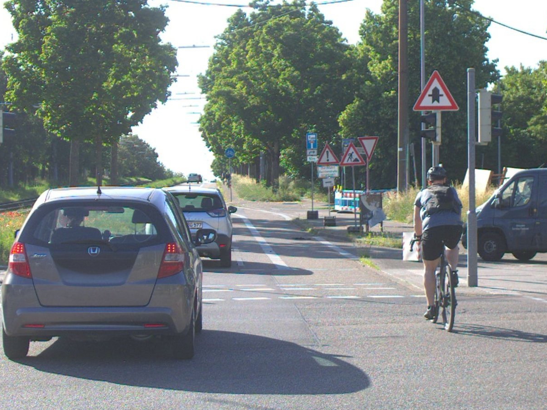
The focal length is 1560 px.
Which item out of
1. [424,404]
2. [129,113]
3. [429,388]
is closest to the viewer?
[424,404]

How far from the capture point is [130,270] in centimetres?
1246

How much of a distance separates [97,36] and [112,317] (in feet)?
113

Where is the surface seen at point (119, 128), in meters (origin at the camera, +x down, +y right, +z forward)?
(-2.86, -5.77, 58.41)

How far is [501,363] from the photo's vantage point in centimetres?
1329

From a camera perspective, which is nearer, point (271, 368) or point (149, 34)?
point (271, 368)

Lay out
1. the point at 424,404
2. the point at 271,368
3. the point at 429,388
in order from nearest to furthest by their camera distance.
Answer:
the point at 424,404
the point at 429,388
the point at 271,368

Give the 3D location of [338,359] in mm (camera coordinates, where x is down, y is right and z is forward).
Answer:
(1315, 554, 13425)

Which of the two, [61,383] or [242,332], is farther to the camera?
[242,332]

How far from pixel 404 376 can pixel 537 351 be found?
236 cm

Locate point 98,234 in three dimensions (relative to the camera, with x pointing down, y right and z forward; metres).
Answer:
(0.27, -1.61, 14.29)

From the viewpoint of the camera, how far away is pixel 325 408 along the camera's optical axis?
10315mm

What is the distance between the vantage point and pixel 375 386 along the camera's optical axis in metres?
11.5

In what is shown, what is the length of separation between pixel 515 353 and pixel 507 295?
7.88 m

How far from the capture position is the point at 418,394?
1109 centimetres

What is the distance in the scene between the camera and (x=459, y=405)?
1058 cm

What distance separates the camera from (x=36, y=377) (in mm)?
11989

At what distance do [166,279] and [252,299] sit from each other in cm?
763

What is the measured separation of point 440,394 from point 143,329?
107 inches

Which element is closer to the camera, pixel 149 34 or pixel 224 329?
pixel 224 329

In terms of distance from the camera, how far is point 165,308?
41.5 feet

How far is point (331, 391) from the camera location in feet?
36.8

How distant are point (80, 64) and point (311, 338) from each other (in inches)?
1272
